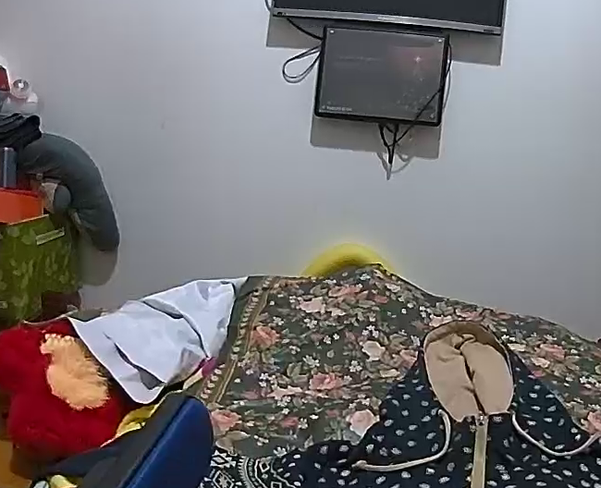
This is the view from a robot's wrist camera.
**Are the camera and the floral bedspread located at (309, 344) separated by more than 200cm? Return JSON.**
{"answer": false}

**Any idea how far the red plush toy located at (45, 390) is from the point at (232, 396) in centimetres? Return JSON.**
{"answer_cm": 29}

**The point at (63, 424) — depth in centimetres? Return JSON.**
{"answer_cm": 72}

**Which one is deeper in the image, the white cloth or the point at (103, 84)? Return JSON.**
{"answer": "point at (103, 84)"}

